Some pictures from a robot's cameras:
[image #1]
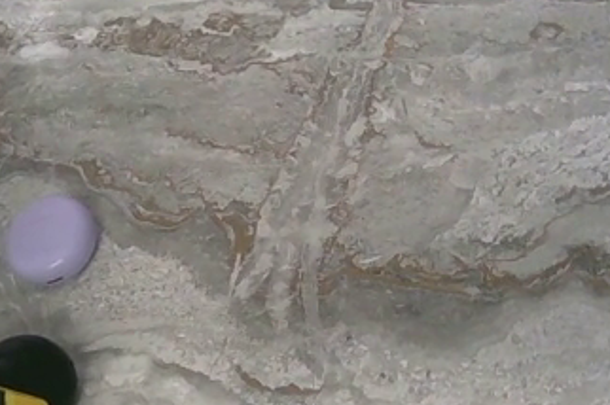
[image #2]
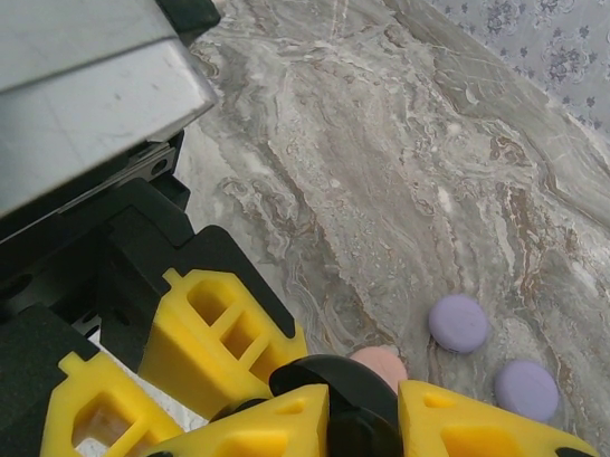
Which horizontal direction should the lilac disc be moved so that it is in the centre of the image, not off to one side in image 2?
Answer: left
